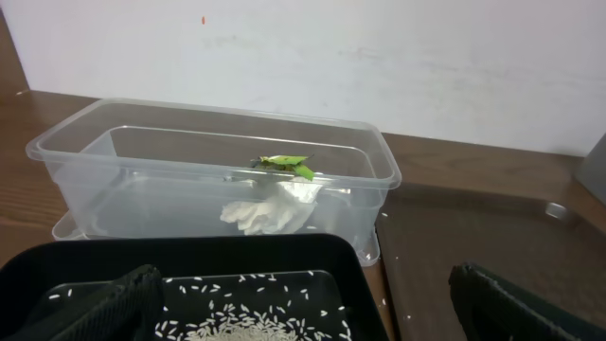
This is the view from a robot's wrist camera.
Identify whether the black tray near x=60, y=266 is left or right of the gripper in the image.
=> Left.
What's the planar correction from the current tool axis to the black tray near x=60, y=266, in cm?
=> Left 20.2 cm, then down 10.9 cm.
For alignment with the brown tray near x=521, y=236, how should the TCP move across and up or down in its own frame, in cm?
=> Right 27.4 cm, then down 17.2 cm.
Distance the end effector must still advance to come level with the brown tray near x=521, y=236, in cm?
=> 24.0 cm.
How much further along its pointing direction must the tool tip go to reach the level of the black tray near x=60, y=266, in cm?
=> 12.0 cm.
